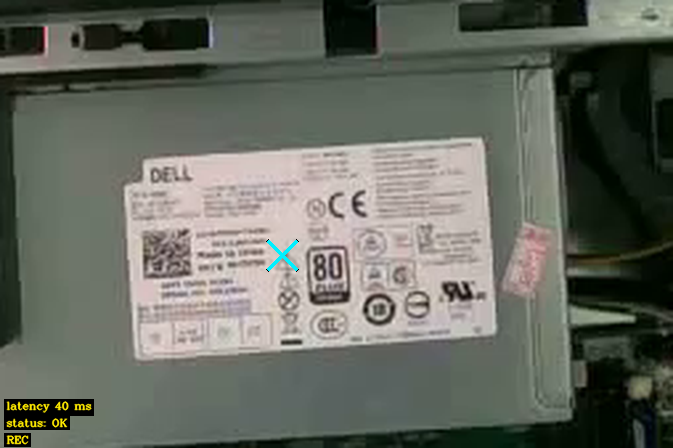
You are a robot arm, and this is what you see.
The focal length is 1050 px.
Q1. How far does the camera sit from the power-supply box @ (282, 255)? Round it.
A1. about 22 cm

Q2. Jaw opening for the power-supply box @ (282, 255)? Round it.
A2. about 8 cm

